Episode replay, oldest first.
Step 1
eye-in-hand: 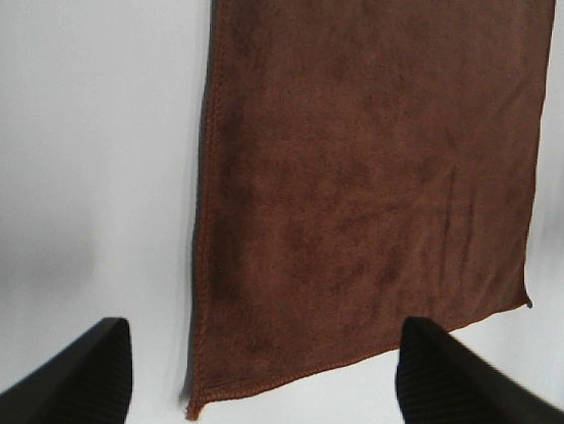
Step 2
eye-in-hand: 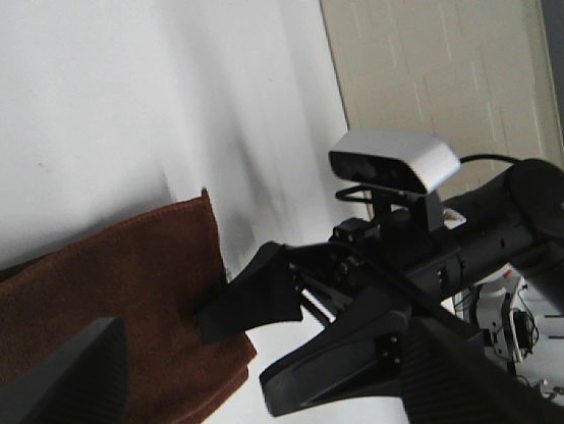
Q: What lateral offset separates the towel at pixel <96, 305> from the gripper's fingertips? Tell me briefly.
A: About 0.09 meters to the left, I think.
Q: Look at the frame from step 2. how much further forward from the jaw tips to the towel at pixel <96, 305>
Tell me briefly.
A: Something like 0.13 meters.
